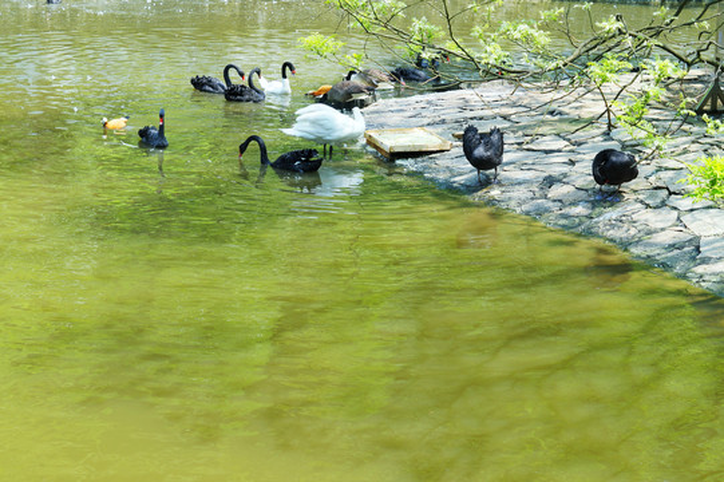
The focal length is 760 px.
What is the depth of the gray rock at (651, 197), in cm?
985.2
